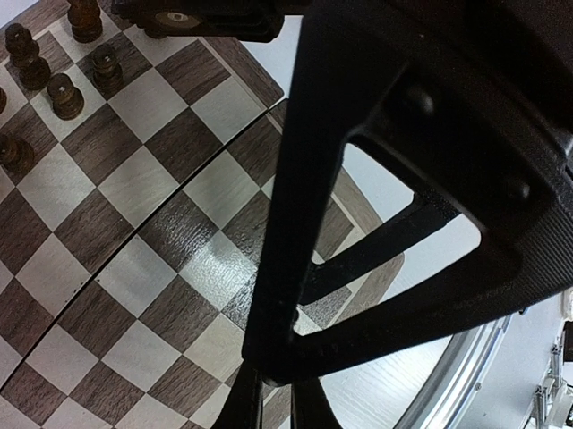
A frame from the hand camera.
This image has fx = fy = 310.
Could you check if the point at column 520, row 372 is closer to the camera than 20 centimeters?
no
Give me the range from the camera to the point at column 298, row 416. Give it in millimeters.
62 millimeters
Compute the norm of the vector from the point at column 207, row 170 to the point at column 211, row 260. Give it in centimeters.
5 centimeters
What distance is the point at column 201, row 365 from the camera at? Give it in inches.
6 inches
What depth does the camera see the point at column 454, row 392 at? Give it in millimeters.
270 millimeters
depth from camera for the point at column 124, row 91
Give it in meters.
0.13 meters
